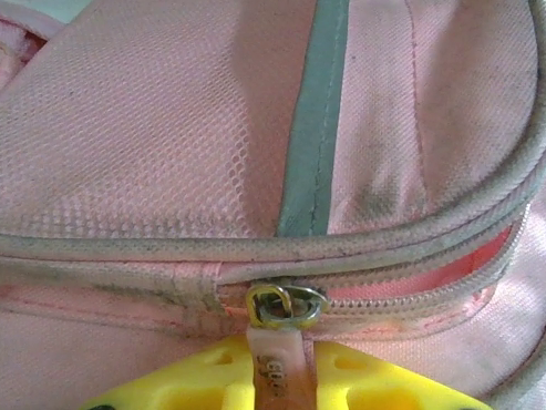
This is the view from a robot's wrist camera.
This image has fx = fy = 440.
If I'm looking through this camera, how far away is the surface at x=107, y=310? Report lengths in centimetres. Approx. 9.8 centimetres
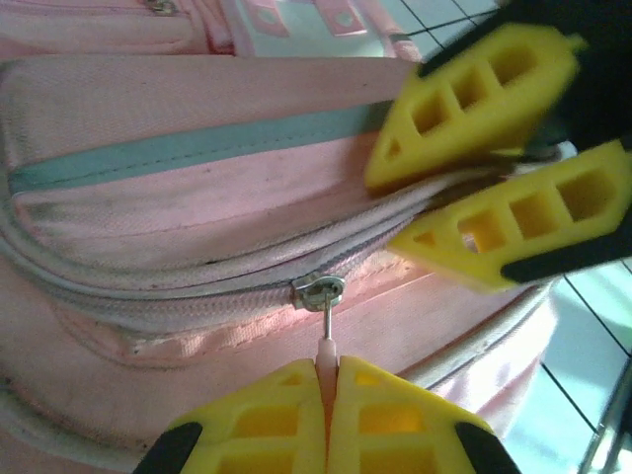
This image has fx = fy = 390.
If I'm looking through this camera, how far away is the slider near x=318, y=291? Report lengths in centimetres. Approx. 10.4 centimetres
